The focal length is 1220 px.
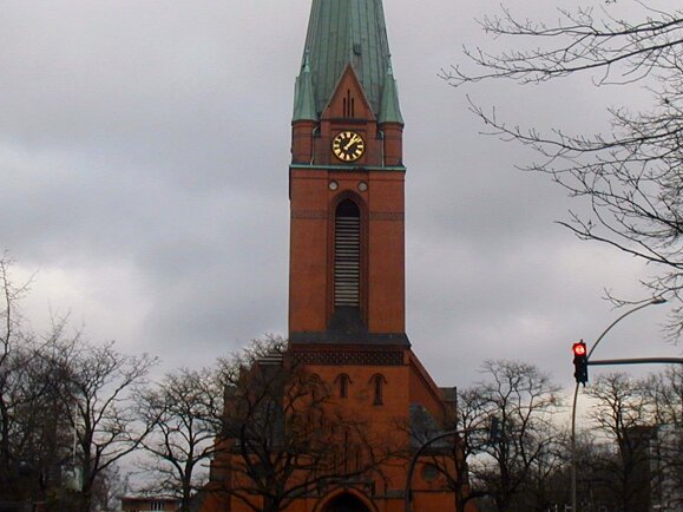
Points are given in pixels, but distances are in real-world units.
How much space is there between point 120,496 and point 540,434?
32655 mm

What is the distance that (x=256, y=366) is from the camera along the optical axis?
4957 centimetres

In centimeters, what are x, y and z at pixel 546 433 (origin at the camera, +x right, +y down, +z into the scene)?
(959, 829, 5726)

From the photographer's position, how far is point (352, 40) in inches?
2609

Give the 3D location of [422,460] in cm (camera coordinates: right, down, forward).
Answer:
(412, 1034, 6214)

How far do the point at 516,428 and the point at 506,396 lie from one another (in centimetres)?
155

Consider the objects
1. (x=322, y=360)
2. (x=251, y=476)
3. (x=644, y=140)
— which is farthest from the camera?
(x=322, y=360)

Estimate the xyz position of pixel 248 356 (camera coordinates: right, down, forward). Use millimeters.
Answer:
(-3795, 4104, 50131)

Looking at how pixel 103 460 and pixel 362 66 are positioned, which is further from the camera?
pixel 362 66

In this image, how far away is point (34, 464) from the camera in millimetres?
41990

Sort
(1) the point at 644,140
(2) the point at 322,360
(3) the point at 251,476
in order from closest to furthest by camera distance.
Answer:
(1) the point at 644,140 < (3) the point at 251,476 < (2) the point at 322,360

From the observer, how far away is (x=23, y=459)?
4199 centimetres

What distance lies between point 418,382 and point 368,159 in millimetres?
13434

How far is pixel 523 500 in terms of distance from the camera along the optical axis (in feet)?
263

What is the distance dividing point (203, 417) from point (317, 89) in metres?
25.0

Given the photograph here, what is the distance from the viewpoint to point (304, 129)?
6475 cm

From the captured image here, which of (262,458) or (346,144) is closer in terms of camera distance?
(262,458)

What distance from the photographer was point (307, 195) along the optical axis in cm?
6373

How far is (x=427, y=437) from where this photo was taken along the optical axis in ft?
208

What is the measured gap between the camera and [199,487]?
4666 centimetres

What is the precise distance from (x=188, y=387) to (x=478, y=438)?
14135 millimetres

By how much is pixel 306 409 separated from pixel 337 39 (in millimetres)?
24883

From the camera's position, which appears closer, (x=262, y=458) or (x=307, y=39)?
(x=262, y=458)
